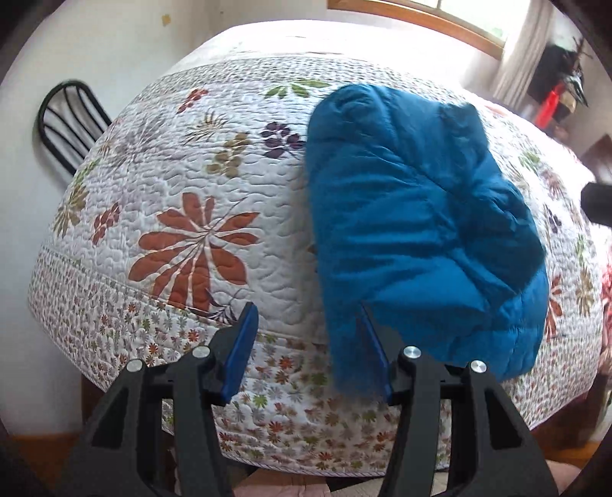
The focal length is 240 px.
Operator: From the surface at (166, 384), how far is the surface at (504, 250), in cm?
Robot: about 20.6 cm
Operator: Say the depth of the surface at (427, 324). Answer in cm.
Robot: about 13.4 cm
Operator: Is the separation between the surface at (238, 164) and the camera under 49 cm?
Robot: yes
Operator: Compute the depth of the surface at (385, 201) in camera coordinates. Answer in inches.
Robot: about 6.6 in
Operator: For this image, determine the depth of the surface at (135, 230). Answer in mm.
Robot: about 270 mm
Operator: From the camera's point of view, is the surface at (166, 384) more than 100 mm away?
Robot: no
